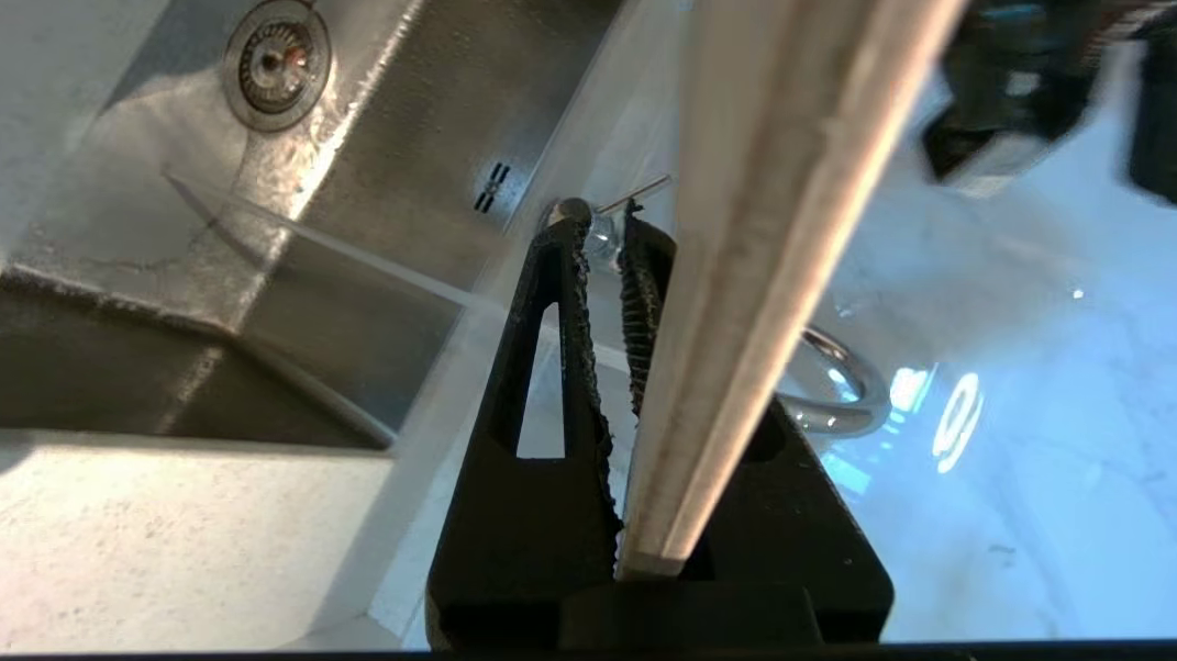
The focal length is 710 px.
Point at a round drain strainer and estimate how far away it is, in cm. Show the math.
Location: (277, 60)
Endpoints: (247, 124), (307, 3)
Size in pixels = √((307 - 247)² + (124 - 3)²) = 135 px
Physical size ≈ 11.1 cm
Depth = focal length × physical size / size in pixels = 710 × 11.1 / 135 = 58.4 cm
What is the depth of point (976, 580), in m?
0.563
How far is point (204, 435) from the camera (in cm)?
39.6
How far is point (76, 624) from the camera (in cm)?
33.6
